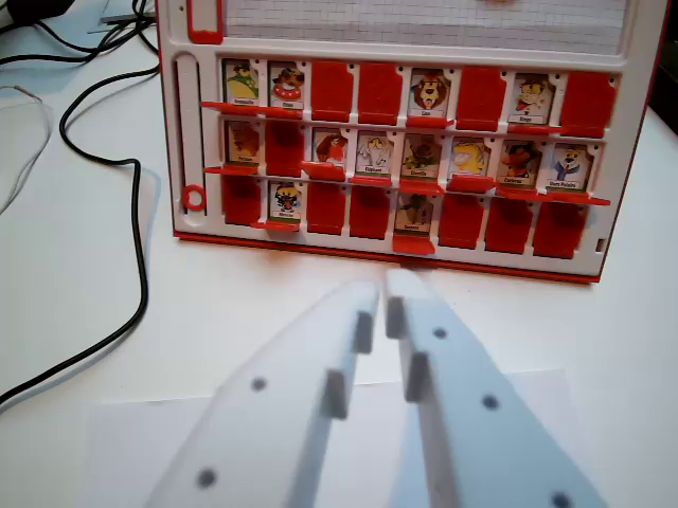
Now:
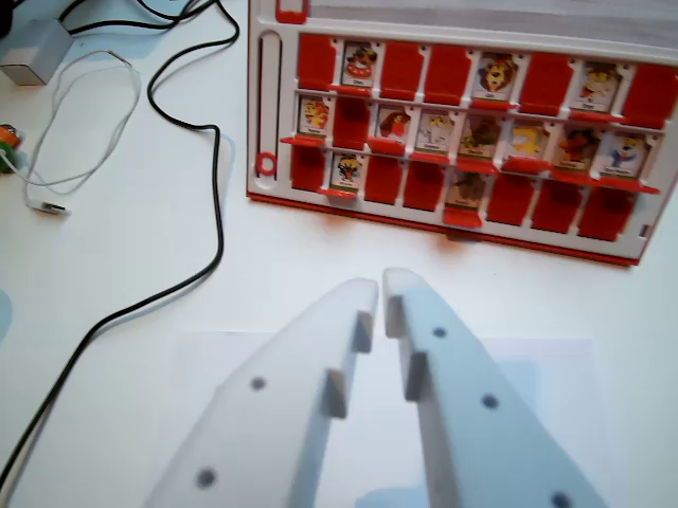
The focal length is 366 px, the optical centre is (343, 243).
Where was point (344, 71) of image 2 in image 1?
[271, 93]
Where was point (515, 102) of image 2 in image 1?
[452, 118]
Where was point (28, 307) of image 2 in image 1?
out of view
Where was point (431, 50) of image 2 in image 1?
[360, 68]
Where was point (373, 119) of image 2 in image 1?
[308, 143]
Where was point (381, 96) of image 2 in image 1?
[314, 119]
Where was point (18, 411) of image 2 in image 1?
out of view
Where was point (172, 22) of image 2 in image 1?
[89, 55]
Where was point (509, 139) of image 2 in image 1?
[450, 157]
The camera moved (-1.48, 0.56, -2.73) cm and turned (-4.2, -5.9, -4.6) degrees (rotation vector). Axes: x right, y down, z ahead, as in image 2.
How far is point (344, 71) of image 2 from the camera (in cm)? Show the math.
Match in image 1: (271, 93)
Lens distortion: small
Without the rotation = (271, 93) rotated by (4.2, 5.9, 4.6) degrees = (321, 59)
Shift in x = 321 - 344 = -23 px
Pixels from centre = 321 - 343 = -22 px
Depth = (focal length * move right - pixels from centre * move ahead) / shift = (366 * (-1.48) - (-22) * (-2.73)) / (-23) = (-541.68 - 60.06) / (-23) = -601.74 / (-23) = 26.2 cm
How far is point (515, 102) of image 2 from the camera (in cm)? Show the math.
Match in image 1: (452, 118)
Lens distortion: small
Without the rotation = (452, 118) rotated by (4.2, 5.9, 4.6) degrees = (510, 93)
Shift in y = 93 - 102 = -9 px, too small to triangulate
Depth by eye: about 24.5 cm
